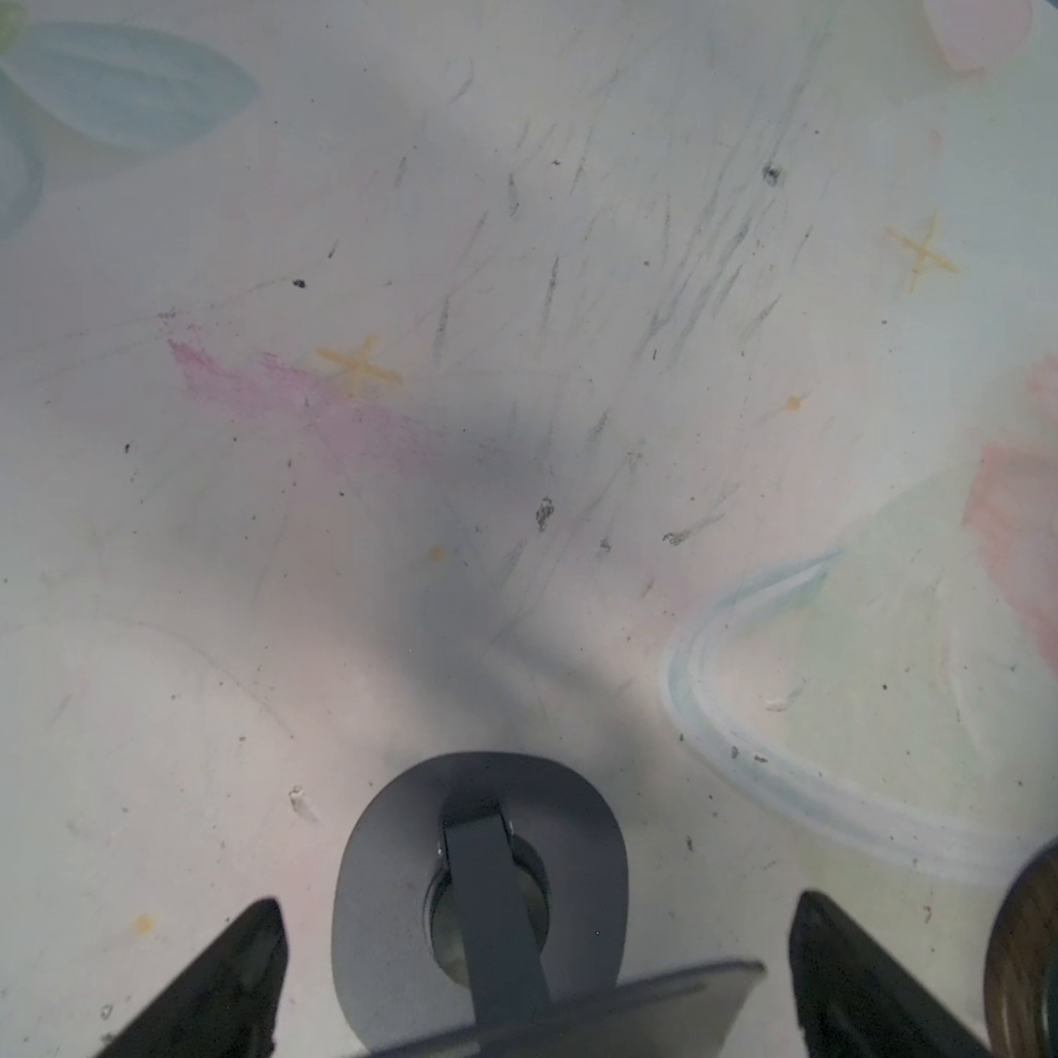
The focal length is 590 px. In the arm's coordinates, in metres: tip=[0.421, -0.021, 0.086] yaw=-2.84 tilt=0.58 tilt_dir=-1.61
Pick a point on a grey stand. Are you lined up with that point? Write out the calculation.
Grey stand: pixel (387, 880)
Spot straight below the gripper: (468, 792)
Error right in the picture ≈ -0.022 m
Error up in the picture ≈ -0.020 m
Picture right, in the arm's axes = (cos(yaw), sin(yaw)) = (cos(-2.84), sin(-2.84)) = (-0.955, -0.297)
Picture up, in the arm's axes = (-sin(yaw), cos(yaw)) = (0.297, -0.955)
Move = error right · picture right + error up · picture up = -0.022 · (-0.955, -0.297) + (-0.020) · (0.297, -0.955) = (0.015, 0.026) m
Target = tip + move = (0.421, -0.021) + (0.015, 0.026) = (0.436, 0.005) m
Distance to move = √(0.015² + 0.026²) = 0.030 m
Lined up (within 0.02 m)? 0.030 ≥ 0.02, so no
